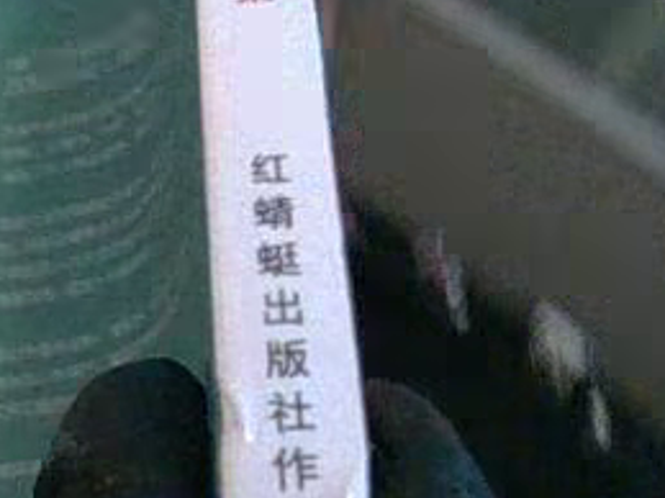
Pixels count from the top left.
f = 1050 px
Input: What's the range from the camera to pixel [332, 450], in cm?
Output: around 6.6 cm
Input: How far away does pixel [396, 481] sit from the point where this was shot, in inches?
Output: around 2.8 in
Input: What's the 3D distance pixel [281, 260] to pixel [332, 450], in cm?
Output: around 1.4 cm
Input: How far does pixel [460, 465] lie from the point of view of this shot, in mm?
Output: around 72 mm
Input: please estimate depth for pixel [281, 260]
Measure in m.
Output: around 0.072 m
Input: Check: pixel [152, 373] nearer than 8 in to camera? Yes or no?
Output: yes
